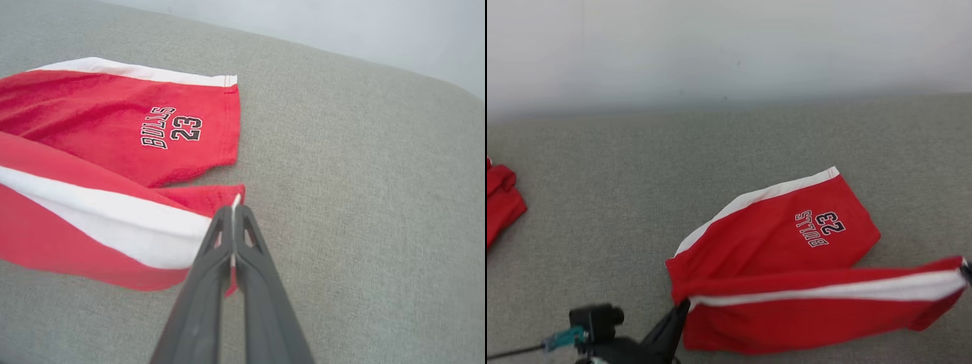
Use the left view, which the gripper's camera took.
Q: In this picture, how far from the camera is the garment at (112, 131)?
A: About 28.8 cm.
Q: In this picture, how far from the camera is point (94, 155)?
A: About 27.4 cm.
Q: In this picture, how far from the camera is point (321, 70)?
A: About 39.4 cm.
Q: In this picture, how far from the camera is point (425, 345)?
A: About 21.6 cm.
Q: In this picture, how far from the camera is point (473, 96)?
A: About 43.5 cm.
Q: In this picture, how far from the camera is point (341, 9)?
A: About 51.7 cm.
